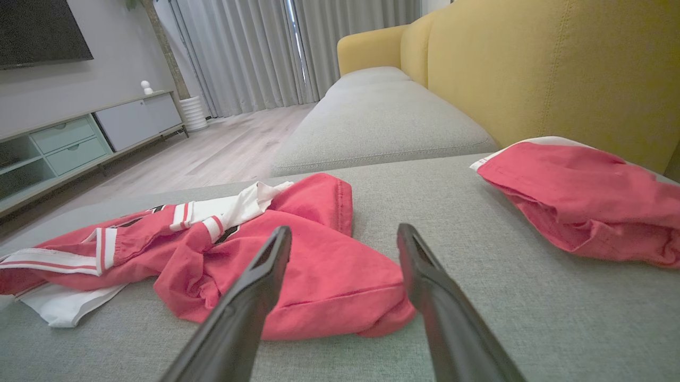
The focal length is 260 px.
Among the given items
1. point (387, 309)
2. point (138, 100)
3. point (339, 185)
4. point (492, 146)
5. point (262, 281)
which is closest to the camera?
point (262, 281)

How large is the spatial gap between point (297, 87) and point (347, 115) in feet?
10.061

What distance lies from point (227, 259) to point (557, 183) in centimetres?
28.1

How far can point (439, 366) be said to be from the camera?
0.211ft

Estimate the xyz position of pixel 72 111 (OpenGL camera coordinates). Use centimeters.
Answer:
(-216.2, 81.4, -200.1)

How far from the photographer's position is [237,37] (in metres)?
3.246

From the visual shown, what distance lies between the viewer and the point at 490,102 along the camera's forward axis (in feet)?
2.119

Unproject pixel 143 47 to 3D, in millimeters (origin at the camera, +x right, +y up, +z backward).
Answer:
(-2106, 1758, -2688)

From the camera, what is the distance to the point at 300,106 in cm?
336.9

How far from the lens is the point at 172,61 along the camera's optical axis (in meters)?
2.797

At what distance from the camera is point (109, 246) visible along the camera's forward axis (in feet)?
0.793

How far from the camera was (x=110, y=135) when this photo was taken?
6.395 ft

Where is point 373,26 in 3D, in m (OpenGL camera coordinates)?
(0.385, 2.189, -3.033)

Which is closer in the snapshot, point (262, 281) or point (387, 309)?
point (262, 281)

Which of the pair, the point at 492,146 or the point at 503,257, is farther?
the point at 492,146

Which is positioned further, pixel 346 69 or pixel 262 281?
pixel 346 69

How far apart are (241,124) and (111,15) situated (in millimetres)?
1513

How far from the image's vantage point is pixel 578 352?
0.147m

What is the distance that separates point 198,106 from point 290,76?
3.995 feet

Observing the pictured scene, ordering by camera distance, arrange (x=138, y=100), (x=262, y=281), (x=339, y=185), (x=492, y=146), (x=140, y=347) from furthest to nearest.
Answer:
(x=138, y=100) → (x=492, y=146) → (x=339, y=185) → (x=140, y=347) → (x=262, y=281)

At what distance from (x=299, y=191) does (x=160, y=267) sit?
145mm

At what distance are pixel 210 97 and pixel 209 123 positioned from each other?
0.549 m

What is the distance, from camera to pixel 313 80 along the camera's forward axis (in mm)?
3421
